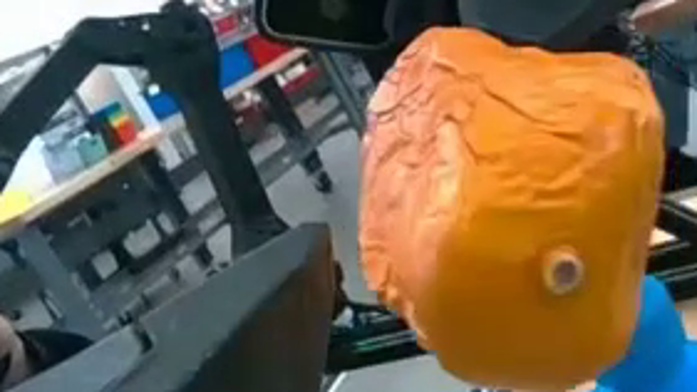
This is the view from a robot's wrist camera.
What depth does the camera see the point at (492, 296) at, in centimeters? 11.9 centimeters
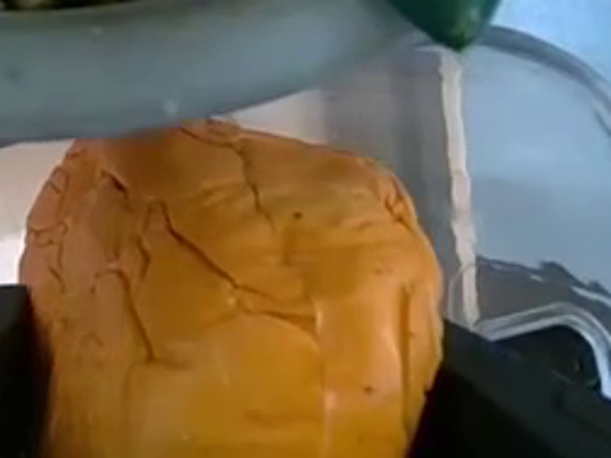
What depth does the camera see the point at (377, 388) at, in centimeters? 7.7 centimeters
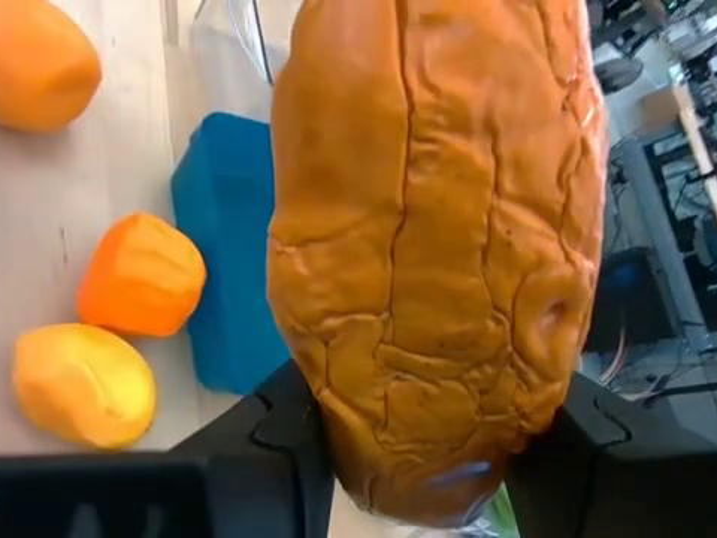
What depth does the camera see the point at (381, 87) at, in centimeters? 6.1 centimeters
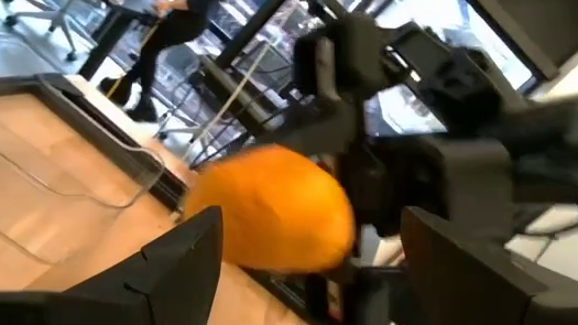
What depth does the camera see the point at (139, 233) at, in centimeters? 50.2 centimeters
